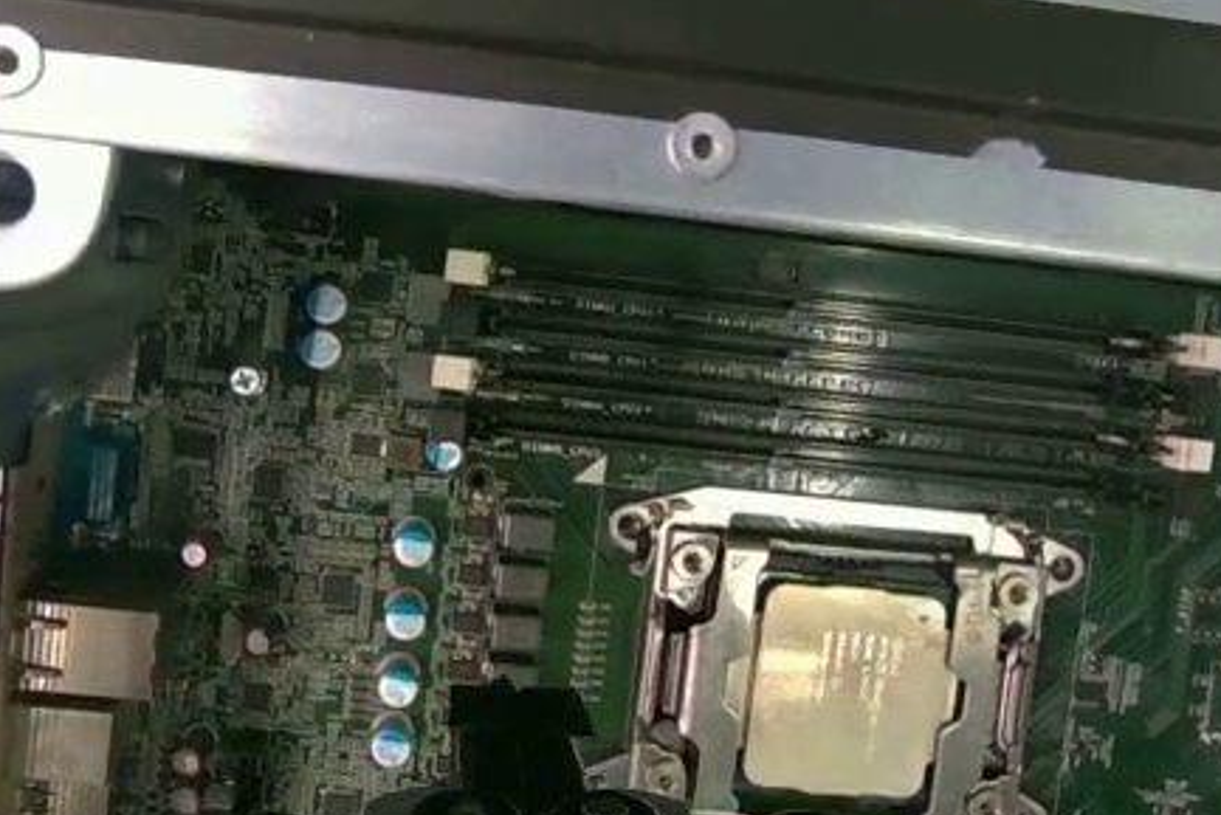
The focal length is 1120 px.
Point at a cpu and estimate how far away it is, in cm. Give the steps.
Location: (850, 683)
Edges: (841, 795), (857, 584)
Size in pixels = √((857 − 841)² + (795 − 584)²) = 212 px
Actual size ≈ 4.5 cm
Depth = focal length × actual size ÷ size in pixels = 1120 × 4.5 ÷ 212 = 23.8 cm
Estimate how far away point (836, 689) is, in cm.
23.2
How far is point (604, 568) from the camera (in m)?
0.237
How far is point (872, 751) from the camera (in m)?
0.233
